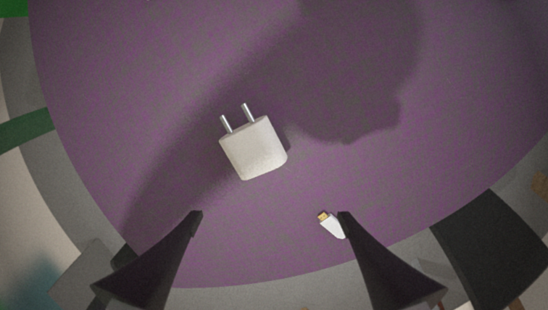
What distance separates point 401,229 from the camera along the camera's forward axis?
0.19 meters

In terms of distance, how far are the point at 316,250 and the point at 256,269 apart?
83 mm

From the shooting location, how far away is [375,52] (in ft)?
0.42

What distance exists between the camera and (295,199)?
0.598 feet

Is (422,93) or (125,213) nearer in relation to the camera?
(422,93)

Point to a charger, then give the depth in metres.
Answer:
(252,146), 0.142 metres

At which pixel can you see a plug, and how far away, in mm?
(331,224), 184 mm

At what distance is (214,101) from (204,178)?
0.239ft

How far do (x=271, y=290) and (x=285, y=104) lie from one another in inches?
78.75

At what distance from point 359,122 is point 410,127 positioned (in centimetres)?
4.8

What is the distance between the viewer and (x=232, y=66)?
0.14 meters

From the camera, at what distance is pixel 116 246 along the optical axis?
1.82m

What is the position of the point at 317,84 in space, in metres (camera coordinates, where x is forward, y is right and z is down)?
(0.142, 0.032, -0.051)

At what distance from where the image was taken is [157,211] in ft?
0.70

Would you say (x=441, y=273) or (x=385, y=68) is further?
(x=441, y=273)

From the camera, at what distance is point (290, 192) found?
0.18 m

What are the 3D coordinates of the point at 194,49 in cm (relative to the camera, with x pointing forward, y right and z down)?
(14.0, -6.2, -8.3)

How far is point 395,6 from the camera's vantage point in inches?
4.30
